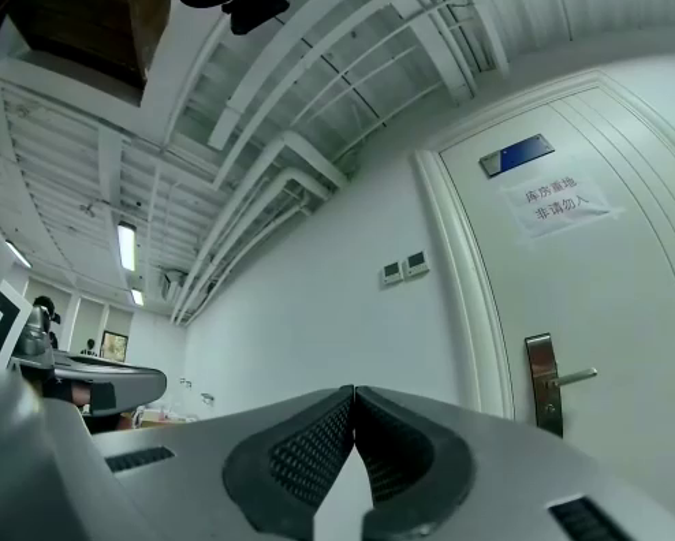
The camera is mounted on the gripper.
For my depth test, please say which of the spot at (246, 395) and the spot at (248, 231) is the farther object.
[A] the spot at (246, 395) [B] the spot at (248, 231)
=> B
How far does the spot at (462, 171) lie from the point of view of this shot?
[A] 2.15 metres [B] 1.30 metres [C] 0.78 metres
=> C
So how far away from us is the spot at (172, 314) in this picture?
[A] 9.73 metres [B] 4.37 metres [C] 6.52 metres [D] 14.51 metres
=> B
How far from the camera would you say the spot at (514, 273) is?
[A] 1.79 metres [B] 0.29 metres [C] 0.98 metres [D] 0.53 metres
=> D
camera to the spot at (305, 242) distance pls
[A] 0.81 metres [B] 1.52 metres [C] 2.86 metres [D] 5.39 metres
=> B
Report the point-to-point distance between the spot at (172, 314) and the spot at (248, 231).
[A] 2.52 metres [B] 4.08 metres
=> B
For this image, determine the depth of the spot at (246, 377).
[A] 1.01 metres [B] 0.66 metres [C] 2.37 metres [D] 1.55 metres
=> D
